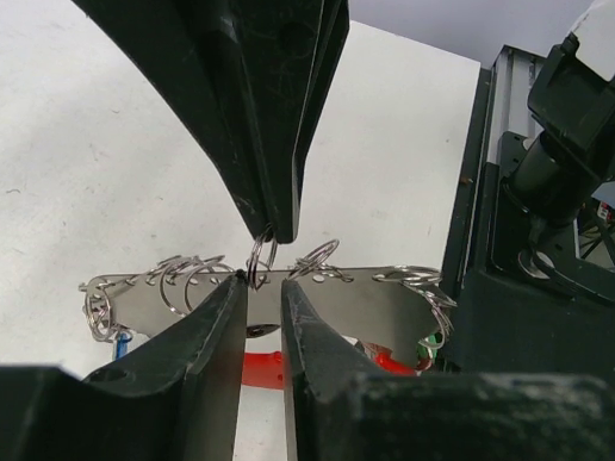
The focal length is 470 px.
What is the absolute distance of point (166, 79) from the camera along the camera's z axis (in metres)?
0.108

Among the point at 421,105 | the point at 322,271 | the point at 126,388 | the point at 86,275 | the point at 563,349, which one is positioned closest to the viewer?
the point at 126,388

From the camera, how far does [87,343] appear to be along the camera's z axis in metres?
0.274

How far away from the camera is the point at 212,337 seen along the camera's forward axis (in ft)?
0.305

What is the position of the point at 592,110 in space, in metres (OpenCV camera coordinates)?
(0.193, -0.082, 0.328)

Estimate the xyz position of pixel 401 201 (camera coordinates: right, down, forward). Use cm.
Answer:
(8.0, -2.5, 41.2)

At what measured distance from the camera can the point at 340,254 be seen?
0.360 metres

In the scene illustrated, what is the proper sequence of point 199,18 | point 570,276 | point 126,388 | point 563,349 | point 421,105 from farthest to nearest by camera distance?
point 421,105 → point 570,276 → point 563,349 → point 199,18 → point 126,388

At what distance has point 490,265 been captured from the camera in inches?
14.81

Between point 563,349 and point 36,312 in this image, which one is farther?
point 563,349

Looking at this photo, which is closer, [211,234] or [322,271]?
[322,271]

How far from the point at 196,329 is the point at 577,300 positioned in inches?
14.22

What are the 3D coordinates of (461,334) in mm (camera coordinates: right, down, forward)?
(108, 73, 337)

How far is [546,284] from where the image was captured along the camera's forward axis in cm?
37.1

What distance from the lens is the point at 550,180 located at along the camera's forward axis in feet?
1.282

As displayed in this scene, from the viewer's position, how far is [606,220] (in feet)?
1.474

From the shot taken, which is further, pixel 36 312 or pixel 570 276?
pixel 570 276

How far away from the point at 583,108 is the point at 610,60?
0.114 feet

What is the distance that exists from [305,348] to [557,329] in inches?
12.75

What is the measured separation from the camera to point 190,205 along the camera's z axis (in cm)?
36.2

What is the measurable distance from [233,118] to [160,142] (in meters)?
0.305

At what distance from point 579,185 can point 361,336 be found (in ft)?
0.980

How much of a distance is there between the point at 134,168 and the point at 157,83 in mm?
287
